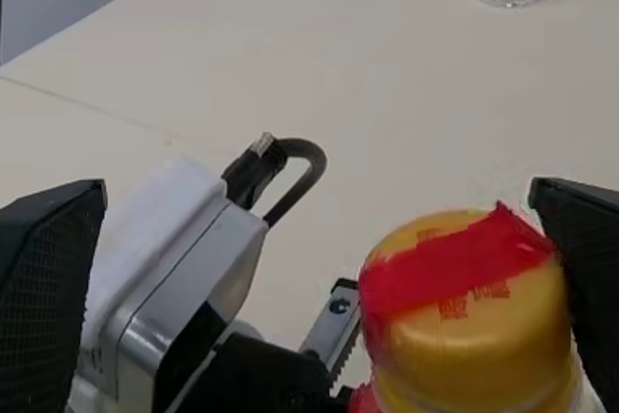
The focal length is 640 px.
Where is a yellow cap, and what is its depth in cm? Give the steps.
Location: (478, 372)
Opposite edges: (386, 411), (570, 338)
Span in pixels = √((570 − 386)² + (411 − 338)²) = 198 px
Actual span ≈ 2.9 cm
Depth = focal length × actual span / span in pixels = 640 × 2.9 / 198 = 9.4 cm
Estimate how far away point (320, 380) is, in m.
0.16
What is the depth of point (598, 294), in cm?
8.1
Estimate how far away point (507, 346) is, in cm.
8.5
